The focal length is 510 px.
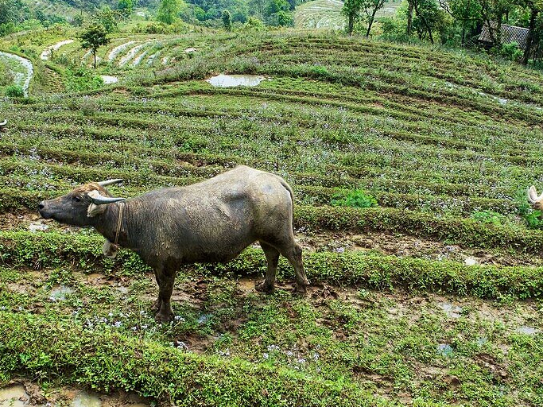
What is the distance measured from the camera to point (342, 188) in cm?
1189

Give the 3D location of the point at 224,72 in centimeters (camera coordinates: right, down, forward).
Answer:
(-239, -664, 2550)

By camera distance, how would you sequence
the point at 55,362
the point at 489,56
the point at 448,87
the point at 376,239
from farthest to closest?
the point at 489,56 > the point at 448,87 > the point at 376,239 > the point at 55,362

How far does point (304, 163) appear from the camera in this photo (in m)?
13.7

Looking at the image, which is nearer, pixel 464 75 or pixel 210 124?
pixel 210 124

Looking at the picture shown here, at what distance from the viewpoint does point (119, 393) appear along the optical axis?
5.36m

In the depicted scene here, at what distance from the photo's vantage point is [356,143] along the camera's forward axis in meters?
16.3

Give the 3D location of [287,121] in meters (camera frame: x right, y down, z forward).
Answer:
(0.56, -2.97, 18.30)

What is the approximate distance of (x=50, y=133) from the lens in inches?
577

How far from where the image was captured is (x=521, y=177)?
1394cm

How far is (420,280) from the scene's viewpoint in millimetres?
8025

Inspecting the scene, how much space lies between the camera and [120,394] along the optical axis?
5.35 m

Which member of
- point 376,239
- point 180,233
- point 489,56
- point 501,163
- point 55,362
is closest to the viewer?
point 55,362

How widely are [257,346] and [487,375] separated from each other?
273 centimetres

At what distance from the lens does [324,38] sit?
32.0m

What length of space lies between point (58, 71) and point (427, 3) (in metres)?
24.7

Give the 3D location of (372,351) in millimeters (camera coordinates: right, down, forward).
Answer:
(1237, 1820, 6506)

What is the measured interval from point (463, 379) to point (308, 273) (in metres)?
2.59

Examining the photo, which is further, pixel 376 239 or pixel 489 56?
pixel 489 56

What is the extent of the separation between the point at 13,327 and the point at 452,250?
7353mm

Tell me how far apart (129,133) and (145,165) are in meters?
3.16

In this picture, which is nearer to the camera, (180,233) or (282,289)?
(180,233)

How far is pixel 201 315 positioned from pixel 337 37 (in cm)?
2849
